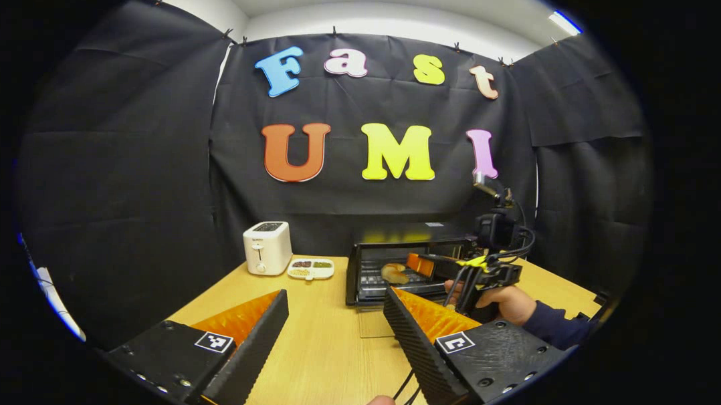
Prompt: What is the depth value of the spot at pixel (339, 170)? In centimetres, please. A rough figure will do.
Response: 88cm

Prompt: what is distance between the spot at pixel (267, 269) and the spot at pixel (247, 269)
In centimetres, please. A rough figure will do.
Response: 9cm

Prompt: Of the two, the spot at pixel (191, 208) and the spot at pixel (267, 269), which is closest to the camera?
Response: the spot at pixel (267, 269)

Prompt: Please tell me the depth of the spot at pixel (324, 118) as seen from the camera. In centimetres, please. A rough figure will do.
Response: 88cm

